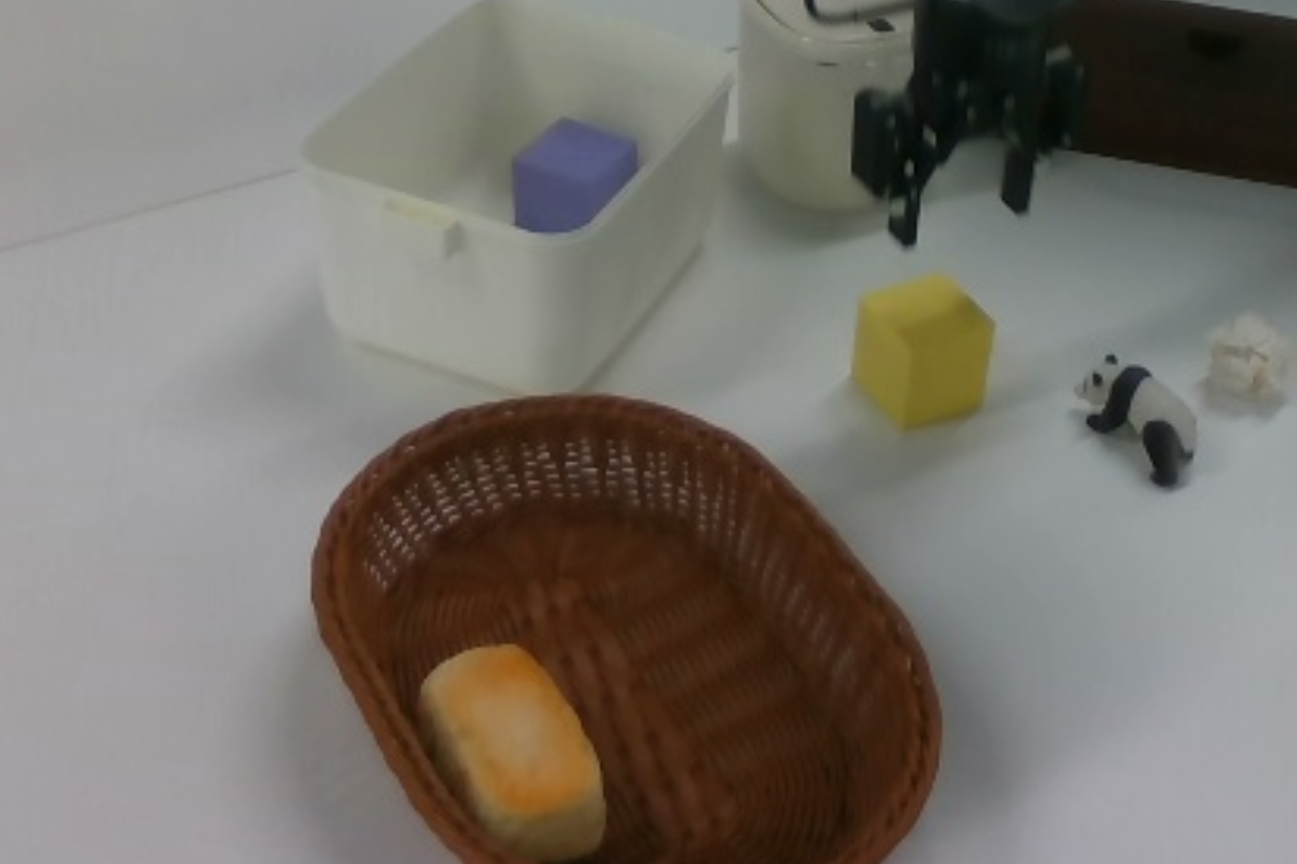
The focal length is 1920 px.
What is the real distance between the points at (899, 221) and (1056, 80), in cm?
11.9
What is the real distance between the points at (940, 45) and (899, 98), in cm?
4.1
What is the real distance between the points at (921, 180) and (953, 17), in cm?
10.8
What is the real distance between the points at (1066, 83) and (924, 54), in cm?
10.0
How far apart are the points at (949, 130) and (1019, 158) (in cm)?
8.1
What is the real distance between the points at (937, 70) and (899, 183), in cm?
7.6
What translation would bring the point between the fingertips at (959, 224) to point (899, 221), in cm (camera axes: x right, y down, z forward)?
-3.5, -0.3, -3.6
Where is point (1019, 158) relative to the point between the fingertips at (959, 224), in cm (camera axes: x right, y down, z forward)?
3.4, -3.8, -0.5
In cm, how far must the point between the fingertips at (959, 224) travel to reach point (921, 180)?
6.4
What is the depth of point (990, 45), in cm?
99.7
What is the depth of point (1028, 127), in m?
1.070
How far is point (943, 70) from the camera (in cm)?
101.3
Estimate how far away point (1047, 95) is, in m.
1.098
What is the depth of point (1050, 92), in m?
1.094
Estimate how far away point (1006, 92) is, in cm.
104.9
